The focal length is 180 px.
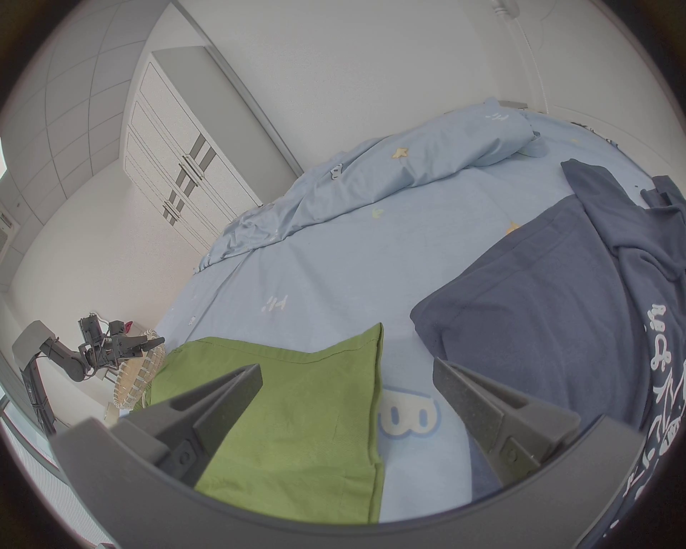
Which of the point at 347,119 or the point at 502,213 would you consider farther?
the point at 347,119

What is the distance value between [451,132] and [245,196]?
125.8 cm

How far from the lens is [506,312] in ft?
0.310

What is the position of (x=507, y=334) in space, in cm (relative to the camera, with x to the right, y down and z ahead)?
(10.2, 3.7, 8.7)

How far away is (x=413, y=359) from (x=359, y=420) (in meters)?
0.060

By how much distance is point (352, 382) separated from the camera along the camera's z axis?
124 millimetres

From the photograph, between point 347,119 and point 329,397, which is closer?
point 329,397

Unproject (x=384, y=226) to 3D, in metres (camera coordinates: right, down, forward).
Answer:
(0.064, -0.072, 0.271)

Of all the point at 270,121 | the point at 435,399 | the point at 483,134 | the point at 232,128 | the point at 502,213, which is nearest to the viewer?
the point at 435,399

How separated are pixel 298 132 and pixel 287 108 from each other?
20.3 cm

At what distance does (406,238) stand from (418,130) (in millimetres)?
302

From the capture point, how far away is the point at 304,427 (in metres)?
0.116

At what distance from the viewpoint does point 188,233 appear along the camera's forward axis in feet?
5.535

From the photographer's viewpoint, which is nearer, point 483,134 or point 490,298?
point 490,298

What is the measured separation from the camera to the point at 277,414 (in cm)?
12.9

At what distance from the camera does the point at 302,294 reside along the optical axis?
0.257 metres

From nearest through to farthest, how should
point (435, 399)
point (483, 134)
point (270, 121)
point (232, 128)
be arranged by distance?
point (435, 399), point (483, 134), point (232, 128), point (270, 121)

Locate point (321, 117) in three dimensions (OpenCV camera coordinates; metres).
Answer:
(-0.144, -1.099, 1.048)

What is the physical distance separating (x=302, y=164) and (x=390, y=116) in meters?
0.774

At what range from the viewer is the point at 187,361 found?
273mm

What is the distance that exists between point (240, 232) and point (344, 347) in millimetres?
658

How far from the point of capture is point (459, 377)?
0.064m

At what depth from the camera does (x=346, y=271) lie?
0.243 m
